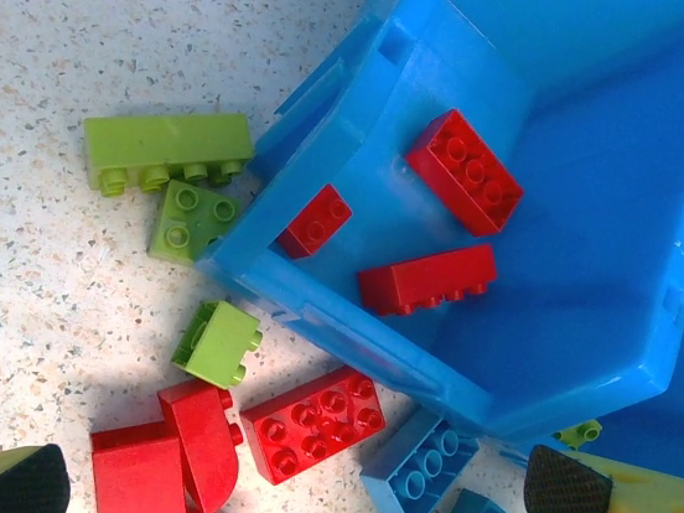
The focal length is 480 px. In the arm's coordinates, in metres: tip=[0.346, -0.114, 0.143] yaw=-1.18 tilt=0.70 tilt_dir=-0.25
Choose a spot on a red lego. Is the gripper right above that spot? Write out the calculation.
Red lego: at (451, 157)
Spot straight below the gripper: (178, 403)
Gap right in the image: about 0.138 m
Gap up in the image: about 0.119 m
Image right, in the arm's axes = (cos(yaw), sin(yaw)) = (cos(-1.18), sin(-1.18)) = (0.381, -0.925)
Image up, in the arm's axes = (-sin(yaw), cos(yaw)) = (0.925, 0.381)
Move = gap right * image right + gap up * image up = 0.138 * (0.381, -0.925) + 0.119 * (0.925, 0.381) = (0.163, -0.082) m
Goal = tip + move = (0.346, -0.114) + (0.163, -0.082) = (0.509, -0.196) m
Distance to move = sqrt(0.163^2 + (-0.082)^2) = 0.182 m
Lined up (within 0.02 m)? 0.182 >= 0.02, so no
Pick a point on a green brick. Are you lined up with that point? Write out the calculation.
Green brick: at (143, 151)
Spot straight below the gripper: (178, 403)
Gap right in the image: about -0.017 m
Gap up in the image: about 0.096 m
Image right, in the arm's axes = (cos(yaw), sin(yaw)) = (cos(-1.18), sin(-1.18)) = (0.381, -0.925)
Image up, in the arm's axes = (-sin(yaw), cos(yaw)) = (0.925, 0.381)
Move = gap right * image right + gap up * image up = -0.017 * (0.381, -0.925) + 0.096 * (0.925, 0.381) = (0.082, 0.052) m
Goal = tip + move = (0.346, -0.114) + (0.082, 0.052) = (0.428, -0.062) m
Distance to move = sqrt(0.082^2 + 0.052^2) = 0.097 m
Lined up (within 0.02 m)? 0.097 >= 0.02, so no
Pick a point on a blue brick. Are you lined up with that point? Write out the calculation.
Blue brick: at (412, 471)
Spot straight below the gripper: (178, 403)
Gap right in the image: about 0.111 m
Gap up in the image: about -0.038 m
Image right, in the arm's axes = (cos(yaw), sin(yaw)) = (cos(-1.18), sin(-1.18)) = (0.381, -0.925)
Image up, in the arm's axes = (-sin(yaw), cos(yaw)) = (0.925, 0.381)
Move = gap right * image right + gap up * image up = 0.111 * (0.381, -0.925) + (-0.038) * (0.925, 0.381) = (0.007, -0.117) m
Goal = tip + move = (0.346, -0.114) + (0.007, -0.117) = (0.353, -0.231) m
Distance to move = sqrt(0.007^2 + (-0.117)^2) = 0.117 m
Lined up (within 0.02 m)? 0.117 >= 0.02, so no
